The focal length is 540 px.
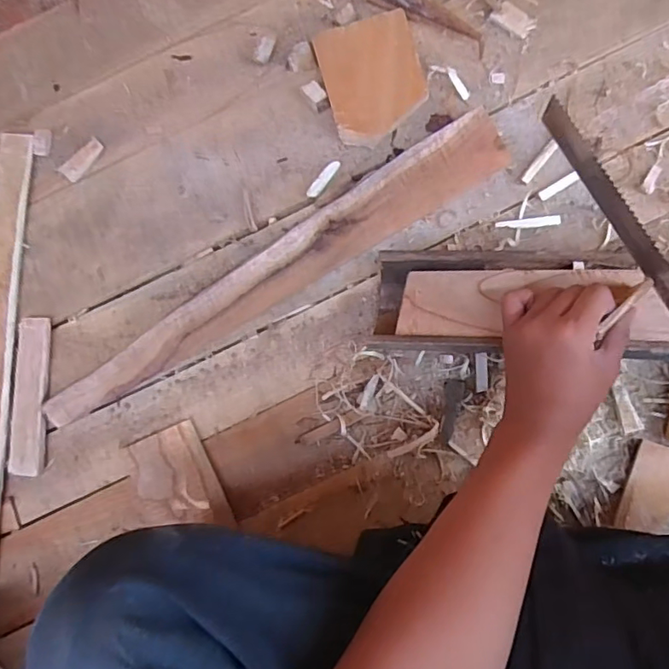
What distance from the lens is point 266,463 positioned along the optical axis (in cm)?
51.6

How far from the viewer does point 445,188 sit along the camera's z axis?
502 millimetres

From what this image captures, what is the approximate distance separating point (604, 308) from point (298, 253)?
268 millimetres

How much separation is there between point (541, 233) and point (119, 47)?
0.47 m

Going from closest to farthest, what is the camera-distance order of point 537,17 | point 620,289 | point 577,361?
point 577,361 → point 620,289 → point 537,17

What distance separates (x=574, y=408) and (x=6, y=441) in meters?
0.51

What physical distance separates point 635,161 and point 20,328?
61.2 centimetres

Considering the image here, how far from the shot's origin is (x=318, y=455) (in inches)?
20.15

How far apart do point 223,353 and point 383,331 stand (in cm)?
15.8

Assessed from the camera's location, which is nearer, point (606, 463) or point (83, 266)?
point (606, 463)

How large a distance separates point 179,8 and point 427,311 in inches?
16.02

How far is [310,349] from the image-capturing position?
20.59 inches

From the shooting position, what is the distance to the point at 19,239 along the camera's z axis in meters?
0.55

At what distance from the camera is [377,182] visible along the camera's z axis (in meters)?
0.50

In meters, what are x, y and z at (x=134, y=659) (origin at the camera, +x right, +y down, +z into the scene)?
(-0.101, 0.165, 0.276)

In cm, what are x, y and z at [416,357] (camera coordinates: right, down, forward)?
(7.9, 2.2, 50.5)

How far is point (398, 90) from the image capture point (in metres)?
0.52

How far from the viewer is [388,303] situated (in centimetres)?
50.9

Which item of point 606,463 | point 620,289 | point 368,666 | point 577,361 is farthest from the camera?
point 606,463

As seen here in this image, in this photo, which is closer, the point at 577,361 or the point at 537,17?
the point at 577,361

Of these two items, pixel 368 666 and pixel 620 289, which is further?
pixel 620 289

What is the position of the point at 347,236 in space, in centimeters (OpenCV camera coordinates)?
(1.3, -9.1, 50.3)

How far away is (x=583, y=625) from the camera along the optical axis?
326 mm
